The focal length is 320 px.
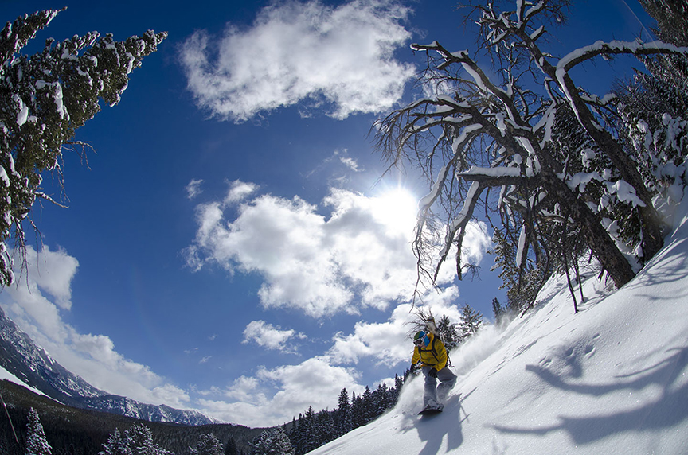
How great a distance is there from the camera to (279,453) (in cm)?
4559

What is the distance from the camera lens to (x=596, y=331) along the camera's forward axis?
3246 millimetres

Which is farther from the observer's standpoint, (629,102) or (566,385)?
(629,102)

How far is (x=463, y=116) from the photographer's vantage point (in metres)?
7.12

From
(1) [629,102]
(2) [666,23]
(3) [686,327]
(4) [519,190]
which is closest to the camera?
(3) [686,327]

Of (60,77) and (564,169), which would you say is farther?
(60,77)

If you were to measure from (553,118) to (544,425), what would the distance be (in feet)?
18.1

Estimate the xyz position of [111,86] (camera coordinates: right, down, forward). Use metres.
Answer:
(-7.40, -4.49, 10.12)

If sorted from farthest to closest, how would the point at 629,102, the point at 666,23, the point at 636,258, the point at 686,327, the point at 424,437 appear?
the point at 666,23 → the point at 629,102 → the point at 636,258 → the point at 424,437 → the point at 686,327

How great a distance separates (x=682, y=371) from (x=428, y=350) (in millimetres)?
4109

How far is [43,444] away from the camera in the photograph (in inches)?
1924

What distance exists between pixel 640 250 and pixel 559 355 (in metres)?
3.04

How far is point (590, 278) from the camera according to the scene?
7008mm

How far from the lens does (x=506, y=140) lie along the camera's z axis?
22.0 feet

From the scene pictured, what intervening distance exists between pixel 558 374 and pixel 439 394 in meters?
2.97

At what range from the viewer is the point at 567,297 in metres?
6.60

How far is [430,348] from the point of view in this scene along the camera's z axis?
19.4 ft

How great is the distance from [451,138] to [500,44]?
276cm

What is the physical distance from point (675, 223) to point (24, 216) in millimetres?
12696

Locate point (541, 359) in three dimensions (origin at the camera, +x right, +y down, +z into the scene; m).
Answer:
(2.18, 1.47, 3.53)

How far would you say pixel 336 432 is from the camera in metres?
53.1

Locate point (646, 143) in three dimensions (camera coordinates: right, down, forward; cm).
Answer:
(582, -161, 612)

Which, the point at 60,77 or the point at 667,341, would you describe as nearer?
the point at 667,341
